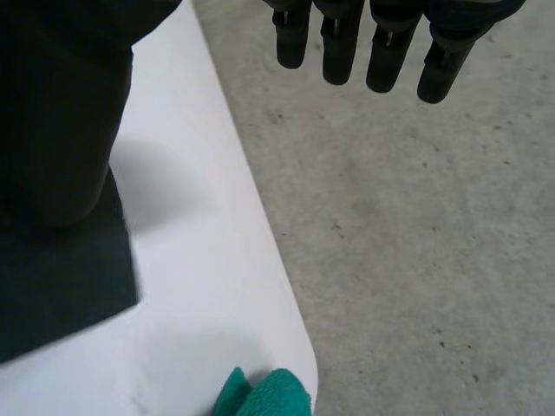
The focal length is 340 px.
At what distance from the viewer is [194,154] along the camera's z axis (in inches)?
15.37

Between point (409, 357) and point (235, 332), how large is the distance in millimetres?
360

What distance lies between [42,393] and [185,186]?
0.215m

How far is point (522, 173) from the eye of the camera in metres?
0.482

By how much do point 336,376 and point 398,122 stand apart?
442 mm

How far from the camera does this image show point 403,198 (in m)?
0.527

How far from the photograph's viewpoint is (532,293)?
503 millimetres

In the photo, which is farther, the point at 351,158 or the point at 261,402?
the point at 351,158

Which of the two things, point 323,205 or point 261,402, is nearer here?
point 261,402

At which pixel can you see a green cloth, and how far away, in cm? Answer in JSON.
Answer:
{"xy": [264, 394], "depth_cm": 28.4}

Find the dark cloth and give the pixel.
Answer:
[62, 286]

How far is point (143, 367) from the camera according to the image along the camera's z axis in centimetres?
22.2

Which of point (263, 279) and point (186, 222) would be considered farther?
point (263, 279)

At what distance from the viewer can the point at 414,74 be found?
0.496m

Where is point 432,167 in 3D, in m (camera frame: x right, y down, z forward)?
(0.236, -0.056, 0.510)

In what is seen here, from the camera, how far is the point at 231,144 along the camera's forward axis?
0.527 m

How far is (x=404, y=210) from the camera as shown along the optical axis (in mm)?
529

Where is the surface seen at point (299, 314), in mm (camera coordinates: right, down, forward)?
(43, 188, 590)

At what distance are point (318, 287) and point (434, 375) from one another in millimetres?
237
